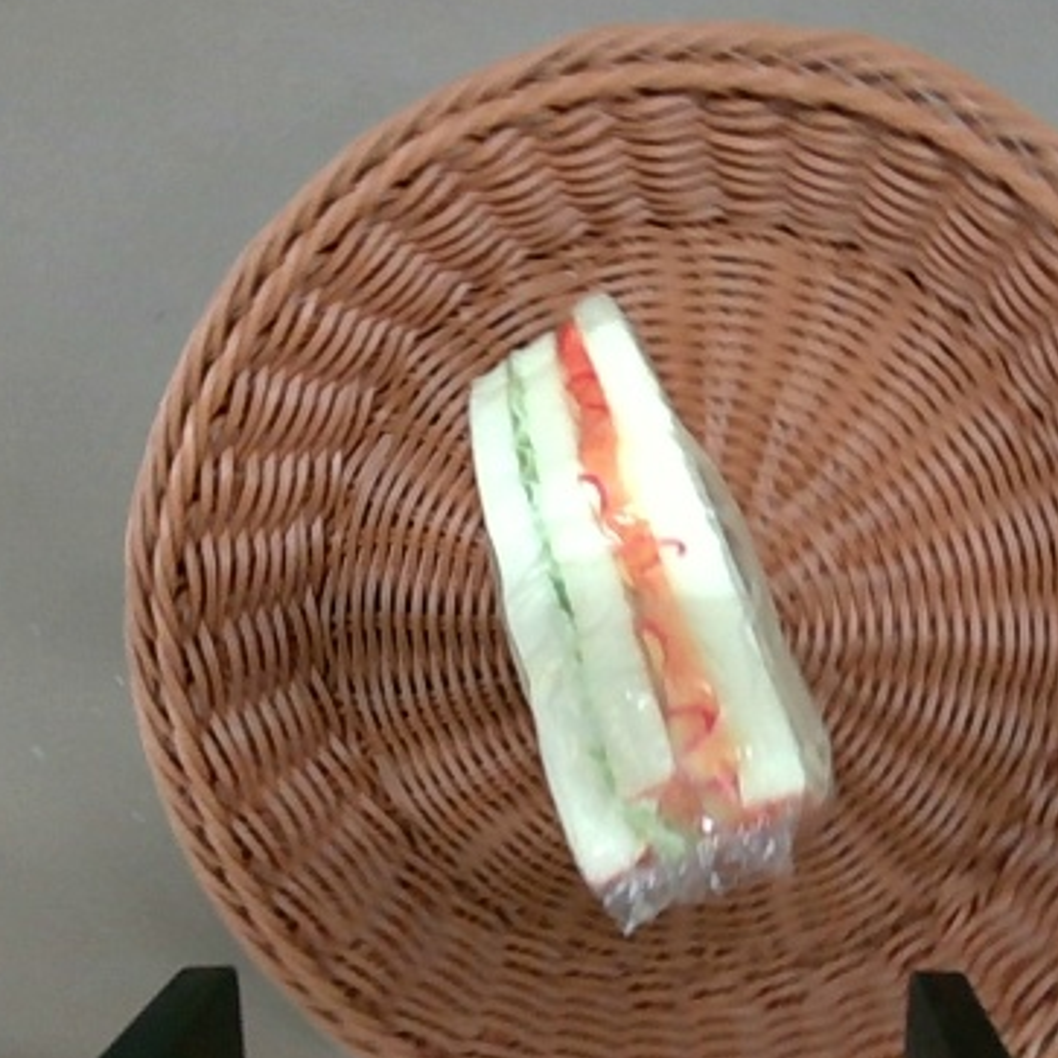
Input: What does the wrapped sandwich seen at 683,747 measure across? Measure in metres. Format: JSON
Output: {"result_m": 0.053}
